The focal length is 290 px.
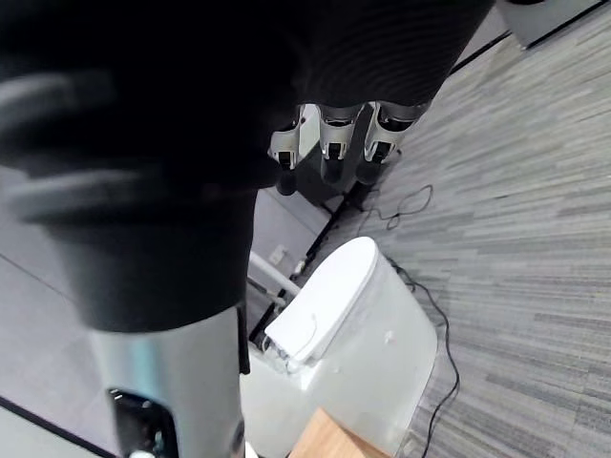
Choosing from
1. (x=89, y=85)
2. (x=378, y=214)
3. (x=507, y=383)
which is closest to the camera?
(x=89, y=85)

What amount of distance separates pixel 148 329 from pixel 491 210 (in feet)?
4.30

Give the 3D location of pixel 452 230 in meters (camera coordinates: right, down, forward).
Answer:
(0.659, -0.044, 1.219)

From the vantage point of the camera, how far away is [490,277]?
0.92 metres

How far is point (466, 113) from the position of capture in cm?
189.7

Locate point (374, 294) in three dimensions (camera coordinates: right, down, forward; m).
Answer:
(0.216, 0.149, 0.800)

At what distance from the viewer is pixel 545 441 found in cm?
56.7

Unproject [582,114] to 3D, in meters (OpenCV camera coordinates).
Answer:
(1.078, -0.475, 1.065)

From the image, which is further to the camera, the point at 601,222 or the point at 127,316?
the point at 601,222

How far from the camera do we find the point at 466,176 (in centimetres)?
140.4

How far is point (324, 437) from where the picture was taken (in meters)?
0.45

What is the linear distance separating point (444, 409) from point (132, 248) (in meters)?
0.93

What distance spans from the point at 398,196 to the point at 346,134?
1853 mm

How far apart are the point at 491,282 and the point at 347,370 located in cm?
54.6

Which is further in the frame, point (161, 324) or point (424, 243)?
point (424, 243)

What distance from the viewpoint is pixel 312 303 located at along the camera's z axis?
2.939 feet

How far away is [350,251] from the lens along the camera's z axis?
0.95 m

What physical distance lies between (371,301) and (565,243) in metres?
0.57

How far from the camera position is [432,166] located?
175.4 centimetres

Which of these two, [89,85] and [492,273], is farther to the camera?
[492,273]

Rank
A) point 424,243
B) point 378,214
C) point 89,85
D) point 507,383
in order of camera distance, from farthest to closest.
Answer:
point 378,214, point 424,243, point 507,383, point 89,85

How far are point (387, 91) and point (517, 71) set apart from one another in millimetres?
2325

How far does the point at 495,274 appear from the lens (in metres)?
0.92
